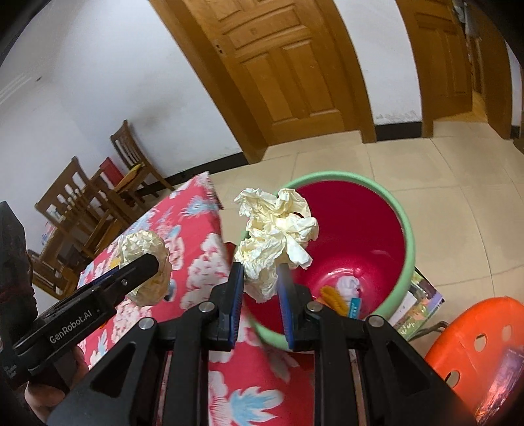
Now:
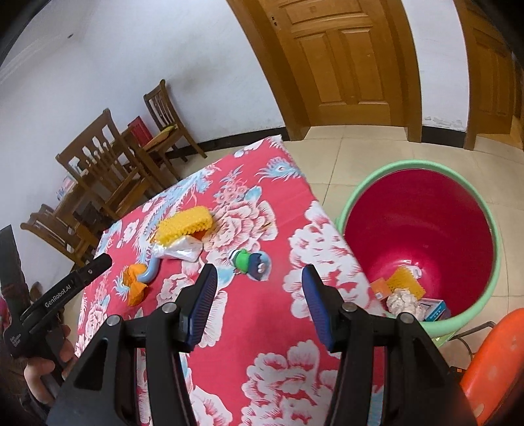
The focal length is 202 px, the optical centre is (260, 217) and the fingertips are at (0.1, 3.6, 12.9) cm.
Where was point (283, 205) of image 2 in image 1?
[191, 240]
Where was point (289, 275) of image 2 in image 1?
[185, 296]
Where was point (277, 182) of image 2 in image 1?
[191, 219]
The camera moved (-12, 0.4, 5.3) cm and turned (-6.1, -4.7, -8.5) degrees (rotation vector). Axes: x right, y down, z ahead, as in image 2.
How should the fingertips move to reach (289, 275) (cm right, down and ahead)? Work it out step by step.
Match in image 1: (185, 296)
Lens distortion: too large to triangulate
Depth ≈ 20.0 cm
Right of the camera ≈ 3.0 cm
Down from the camera ≈ 6.0 cm
Offset = (right, down, depth) − fingertips = (3.0, 6.0, 20.0) − (0.1, 3.6, 12.9) = (2.9, 2.4, 7.1) cm
Would the fingertips close on that exact spot? no
